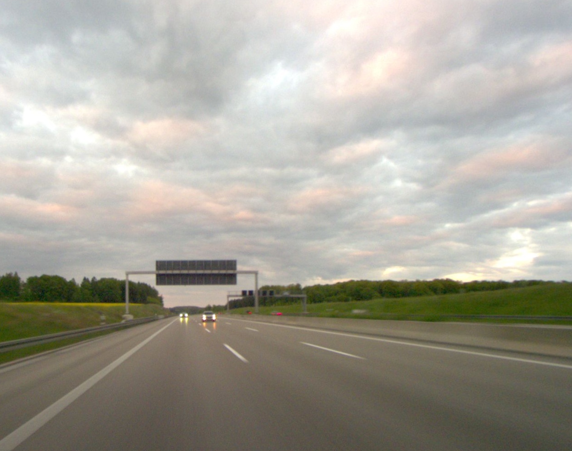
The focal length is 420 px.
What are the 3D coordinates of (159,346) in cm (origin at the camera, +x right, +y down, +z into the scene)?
(-590, 549, 1822)

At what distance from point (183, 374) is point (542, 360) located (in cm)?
1008

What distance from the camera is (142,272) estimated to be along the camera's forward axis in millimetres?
62623

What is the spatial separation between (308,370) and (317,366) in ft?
2.66

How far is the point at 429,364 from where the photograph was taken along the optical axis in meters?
12.4

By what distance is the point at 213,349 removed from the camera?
16.8m

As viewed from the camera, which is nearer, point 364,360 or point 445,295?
point 364,360

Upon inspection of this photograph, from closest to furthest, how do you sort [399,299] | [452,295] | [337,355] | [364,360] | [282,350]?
[364,360]
[337,355]
[282,350]
[452,295]
[399,299]

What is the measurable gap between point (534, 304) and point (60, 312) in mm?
45044

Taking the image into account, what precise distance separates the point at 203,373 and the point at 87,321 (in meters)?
28.2

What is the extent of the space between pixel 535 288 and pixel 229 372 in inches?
1916

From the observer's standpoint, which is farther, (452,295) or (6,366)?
(452,295)

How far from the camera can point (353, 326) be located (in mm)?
26509

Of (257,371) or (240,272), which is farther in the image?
(240,272)

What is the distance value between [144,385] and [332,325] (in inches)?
899

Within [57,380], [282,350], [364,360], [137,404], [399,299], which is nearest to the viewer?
[137,404]

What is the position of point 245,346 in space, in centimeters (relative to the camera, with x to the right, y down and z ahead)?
(-180, 531, 1818)

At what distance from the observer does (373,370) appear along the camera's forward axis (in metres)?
11.3

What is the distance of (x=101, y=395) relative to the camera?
7306 mm

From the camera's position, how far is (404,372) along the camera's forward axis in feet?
36.1

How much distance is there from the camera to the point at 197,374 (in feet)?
33.0

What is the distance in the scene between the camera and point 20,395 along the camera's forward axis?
7135mm

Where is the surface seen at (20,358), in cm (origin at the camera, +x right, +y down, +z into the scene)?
(-941, 449, 1260)
